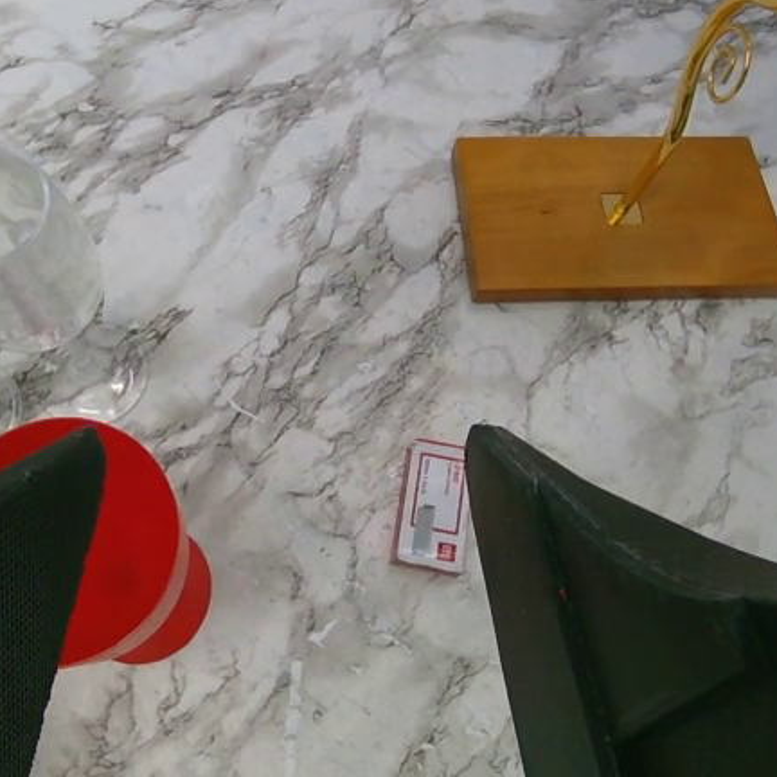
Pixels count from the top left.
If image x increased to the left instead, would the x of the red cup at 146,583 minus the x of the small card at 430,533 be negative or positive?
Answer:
positive
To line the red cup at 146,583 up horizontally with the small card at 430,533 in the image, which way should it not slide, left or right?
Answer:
left
